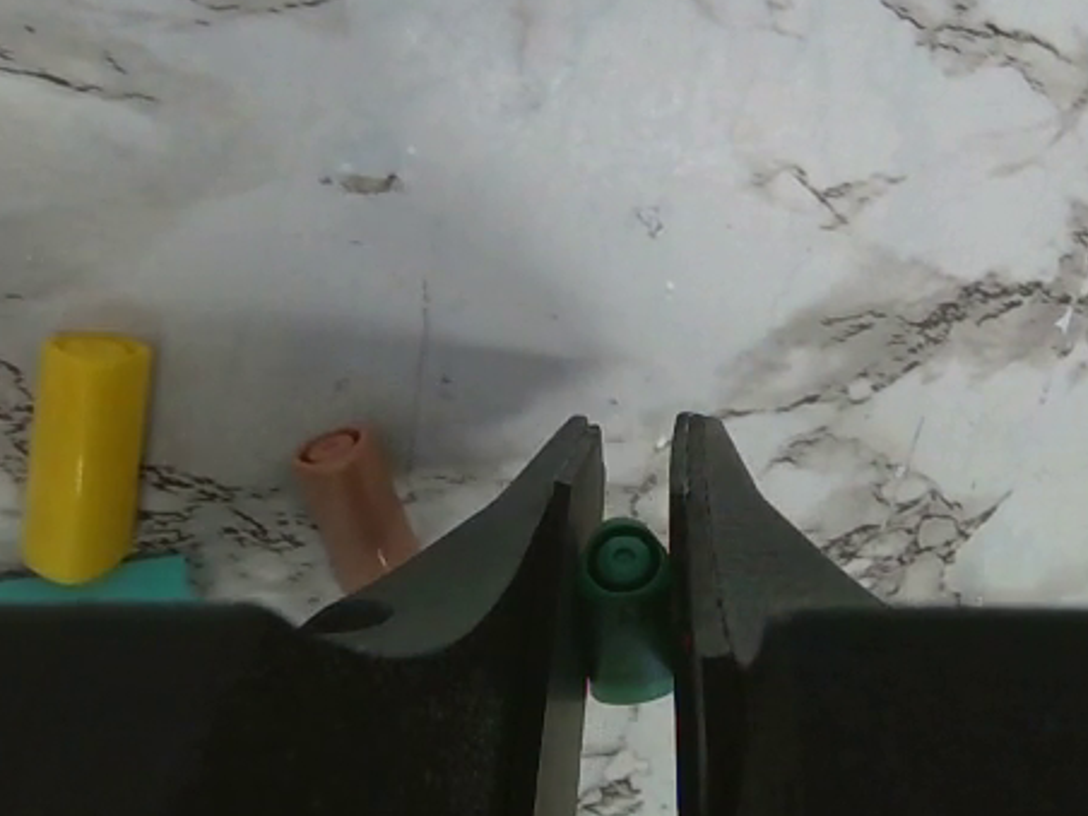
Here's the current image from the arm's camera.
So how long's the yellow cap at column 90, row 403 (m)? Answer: 0.032 metres
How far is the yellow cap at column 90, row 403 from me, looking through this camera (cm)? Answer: 11.7 centimetres
